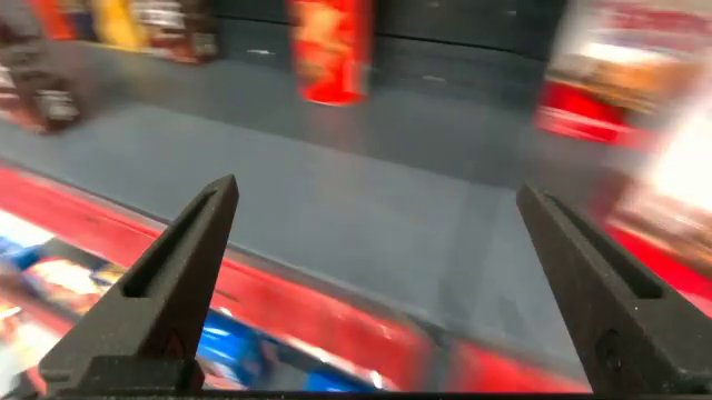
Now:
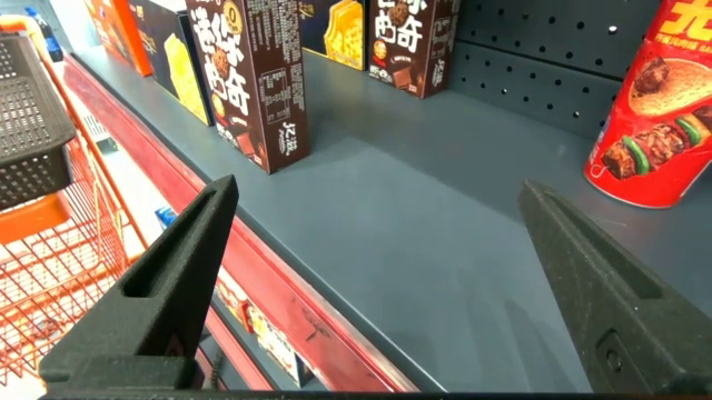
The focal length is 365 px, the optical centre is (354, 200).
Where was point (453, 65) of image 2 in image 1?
[223, 38]
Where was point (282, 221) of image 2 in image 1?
[61, 165]
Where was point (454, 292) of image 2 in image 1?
[197, 177]
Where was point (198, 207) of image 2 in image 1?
on the gripper
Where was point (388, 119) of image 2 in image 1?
[169, 85]
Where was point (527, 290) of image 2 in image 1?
[250, 166]
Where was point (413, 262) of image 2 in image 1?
[169, 168]
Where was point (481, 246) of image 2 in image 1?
[224, 149]
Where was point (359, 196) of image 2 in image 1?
[134, 138]
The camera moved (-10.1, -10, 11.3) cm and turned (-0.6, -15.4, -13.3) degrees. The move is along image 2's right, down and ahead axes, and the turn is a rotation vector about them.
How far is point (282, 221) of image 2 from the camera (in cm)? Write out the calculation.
Match in image 1: (61, 165)
Lens distortion: small
With the camera's turn undone = (61, 165) rotated by (0.6, 15.4, 13.3) degrees = (208, 120)
Parallax in y = 120 − 221 = -101 px
Pixels from centre = 120 − 200 = -80 px
Depth = (focal length × move down − pixels from centre × move ahead) / parallax = (365 × (-10) − (-80) × 11.3) / (-101) = (-3650 − (-904)) / (-101) = -2746 / (-101) = 27.2 cm
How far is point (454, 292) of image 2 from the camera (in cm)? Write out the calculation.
Match in image 1: (197, 177)
Lens distortion: small
With the camera's turn undone = (197, 177) rotated by (0.6, 15.4, 13.3) degrees = (312, 153)
Parallax in x = 312 − 454 = -142 px
Pixels from centre = 312 − 354 = -42 px
Depth = (focal length × move right − pixels from centre × move ahead) / parallax = (365 × (-10.1) − (-42) × 11.3) / (-142) = (-3686.5 − (-474.6)) / (-142) = -3211.9 / (-142) = 22.6 cm
